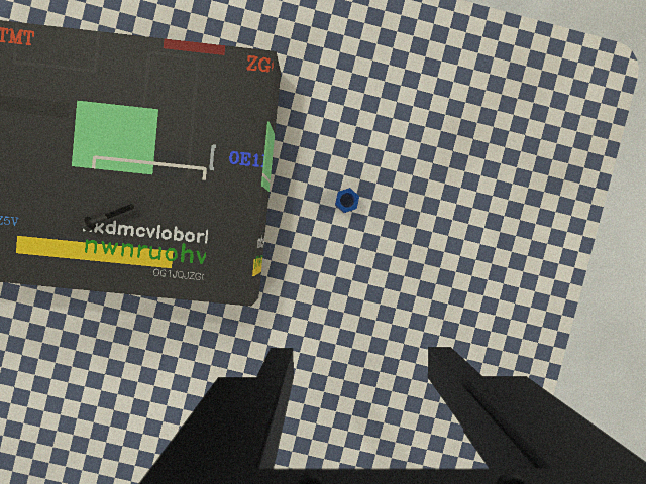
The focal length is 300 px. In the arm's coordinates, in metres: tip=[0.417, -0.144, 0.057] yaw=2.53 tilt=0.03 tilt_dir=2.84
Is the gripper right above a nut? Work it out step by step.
Nut: pixel (352, 195)
Where the gripper would land: (347, 322)
Offset right in the image ≈ 0.003 m
Offset up in the image ≈ 0.077 m
Image right, in the arm's axes = (cos(yaw), sin(yaw)) = (cos(2.53), sin(2.53)) = (-0.819, 0.574)
Image up, in the arm's axes = (-sin(yaw), cos(yaw)) = (-0.574, -0.819)
Move = offset right · image right + offset up · image up = 0.003 · (-0.819, 0.574) + 0.077 · (-0.574, -0.819) = (-0.047, -0.061) m
Target = tip + move = (0.417, -0.144) + (-0.047, -0.061) = (0.370, -0.205) m
Length of the move = √((-0.047)² + (-0.061)²) = 0.077 m
Lined up (within 0.02 m)? 0.077 ≥ 0.02, so no
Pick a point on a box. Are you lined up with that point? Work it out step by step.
Box: pixel (139, 151)
Where the gripper would land: (347, 322)
Offset right in the image ≈ -0.111 m
Offset up in the image ≈ 0.098 m
Image right, in the arm's axes = (cos(yaw), sin(yaw)) = (cos(2.53), sin(2.53)) = (-0.819, 0.574)
Image up, in the arm's axes = (-sin(yaw), cos(yaw)) = (-0.574, -0.819)
Move = offset right · image right + offset up · image up = -0.111 · (-0.819, 0.574) + 0.098 · (-0.574, -0.819) = (0.035, -0.144) m
Target = tip + move = (0.417, -0.144) + (0.035, -0.144) = (0.452, -0.288) m
Length of the move = √(0.035² + (-0.144)²) = 0.148 m
Lined up (within 0.02 m)? 0.148 ≥ 0.02, so no
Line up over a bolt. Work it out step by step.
Bolt: pixel (92, 223)
Where the gripper would land: (347, 322)
Offset right in the image ≈ -0.133 m
Offset up in the image ≈ 0.061 m
Image right, in the arm's axes = (cos(yaw), sin(yaw)) = (cos(2.53), sin(2.53)) = (-0.819, 0.574)
Image up, in the arm's axes = (-sin(yaw), cos(yaw)) = (-0.574, -0.819)
Move = offset right · image right + offset up · image up = -0.133 · (-0.819, 0.574) + 0.061 · (-0.574, -0.819) = (0.074, -0.126) m
Target = tip + move = (0.417, -0.144) + (0.074, -0.126) = (0.491, -0.270) m
Length of the move = √(0.074² + (-0.126)²) = 0.146 m
Lined up before the move (within 0.02 m)? 0.146 ≥ 0.02, so no
